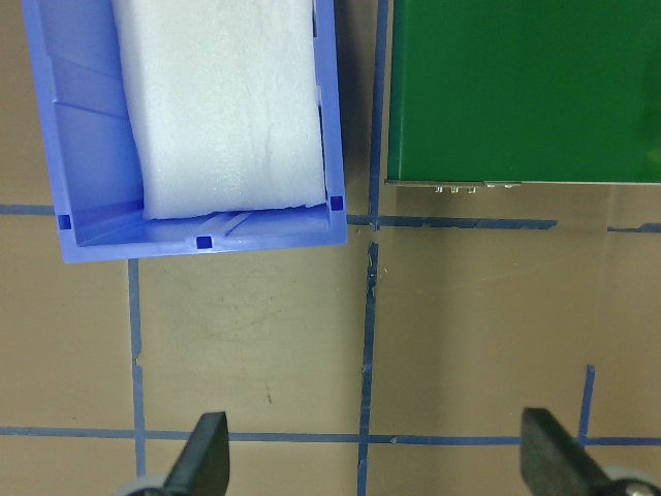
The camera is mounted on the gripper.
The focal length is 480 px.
Operator: Could you estimate how far the point at column 331, row 279 is from the camera?
Robot: 49.3 centimetres
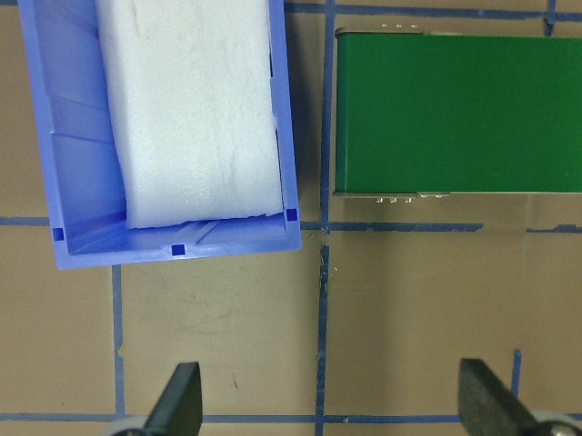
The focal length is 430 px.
Operator: Could you estimate how far the point at column 149, row 107 is from the camera?
Robot: 42.7 centimetres
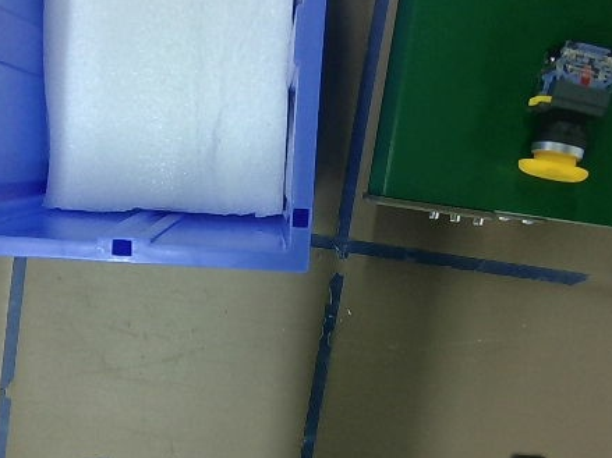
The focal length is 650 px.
Operator: Could you estimate how far the point at column 466, row 443 is from the camera?
Robot: 51.8 centimetres
